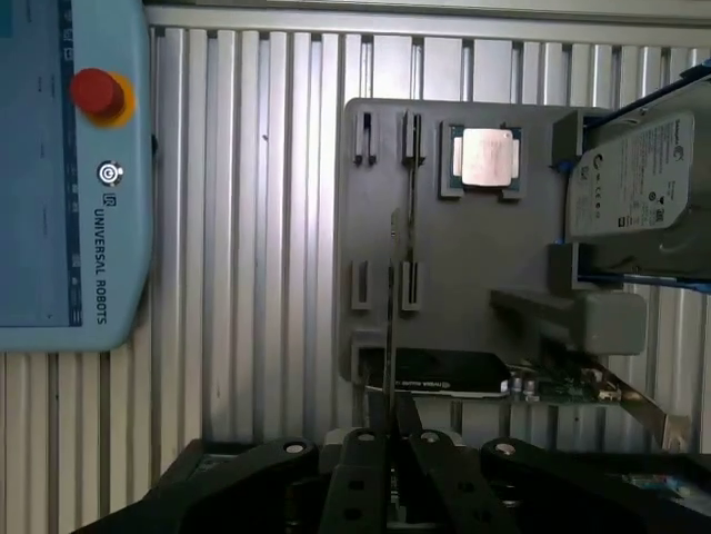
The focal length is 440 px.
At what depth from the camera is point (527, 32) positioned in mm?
343

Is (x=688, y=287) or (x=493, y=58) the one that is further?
(x=493, y=58)

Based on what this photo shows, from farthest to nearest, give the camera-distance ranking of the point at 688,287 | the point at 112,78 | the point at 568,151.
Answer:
the point at 568,151 → the point at 112,78 → the point at 688,287

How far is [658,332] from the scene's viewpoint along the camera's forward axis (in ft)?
1.163

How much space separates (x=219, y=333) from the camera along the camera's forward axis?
0.342m

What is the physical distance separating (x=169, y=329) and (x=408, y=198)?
21.2 centimetres

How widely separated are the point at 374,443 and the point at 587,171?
0.278 metres

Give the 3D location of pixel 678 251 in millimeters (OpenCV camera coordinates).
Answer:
(169, -10, 225)

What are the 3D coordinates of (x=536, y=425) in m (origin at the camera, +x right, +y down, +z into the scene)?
(0.147, 0.125, 0.353)

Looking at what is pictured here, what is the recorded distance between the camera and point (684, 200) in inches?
8.71

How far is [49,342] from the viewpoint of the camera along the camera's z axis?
0.303m

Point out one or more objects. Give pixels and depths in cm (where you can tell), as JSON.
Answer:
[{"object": "ram", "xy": [390, 312]}, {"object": "grey holder plate", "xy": [444, 255], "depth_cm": 33.8}]

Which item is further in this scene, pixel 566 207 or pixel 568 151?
pixel 566 207

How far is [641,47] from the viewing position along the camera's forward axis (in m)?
0.348

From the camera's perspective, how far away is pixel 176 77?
0.336m

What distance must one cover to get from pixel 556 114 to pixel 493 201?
0.277 ft

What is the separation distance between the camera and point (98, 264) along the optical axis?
29.9 cm

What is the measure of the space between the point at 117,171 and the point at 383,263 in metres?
0.198
